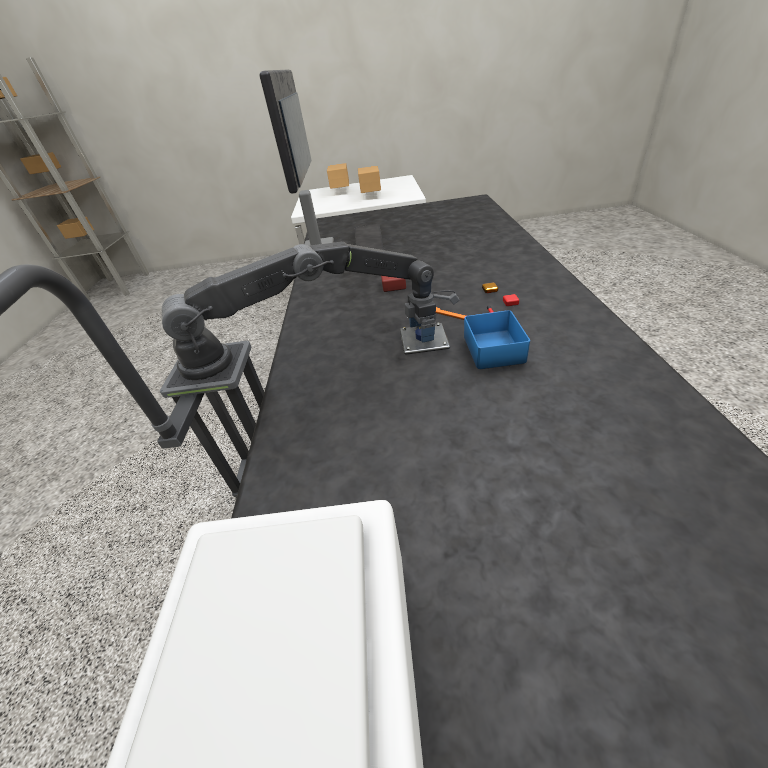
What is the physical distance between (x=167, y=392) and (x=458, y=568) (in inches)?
30.29

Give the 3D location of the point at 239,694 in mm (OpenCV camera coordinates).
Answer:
(-139, 299, 369)

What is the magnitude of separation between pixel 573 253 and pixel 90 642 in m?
3.922

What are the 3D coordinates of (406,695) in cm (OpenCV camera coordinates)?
(2.2, 31.1, 38.3)

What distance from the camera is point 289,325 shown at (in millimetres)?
1370

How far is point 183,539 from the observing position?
1643mm

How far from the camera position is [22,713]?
1231 mm

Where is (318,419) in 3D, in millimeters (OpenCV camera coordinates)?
(-168, 91, 982)

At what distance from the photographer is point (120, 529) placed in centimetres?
171.8

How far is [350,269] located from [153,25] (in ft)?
11.793

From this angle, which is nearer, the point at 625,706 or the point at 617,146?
the point at 625,706

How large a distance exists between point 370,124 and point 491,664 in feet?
13.240

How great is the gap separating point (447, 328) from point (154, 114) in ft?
12.233

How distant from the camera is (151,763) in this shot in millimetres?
339

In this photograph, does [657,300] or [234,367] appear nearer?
[234,367]

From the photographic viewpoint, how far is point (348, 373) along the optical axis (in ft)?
3.659

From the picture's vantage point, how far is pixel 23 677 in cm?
131.0

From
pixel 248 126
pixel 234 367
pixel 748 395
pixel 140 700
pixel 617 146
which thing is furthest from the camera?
pixel 617 146

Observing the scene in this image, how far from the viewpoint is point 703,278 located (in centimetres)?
277.4

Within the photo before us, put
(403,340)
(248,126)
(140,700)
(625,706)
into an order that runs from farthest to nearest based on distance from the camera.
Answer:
(248,126)
(403,340)
(625,706)
(140,700)

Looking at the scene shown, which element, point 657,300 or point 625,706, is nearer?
point 625,706

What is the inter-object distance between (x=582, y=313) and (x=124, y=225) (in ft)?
14.547

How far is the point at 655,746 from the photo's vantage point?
0.471 meters
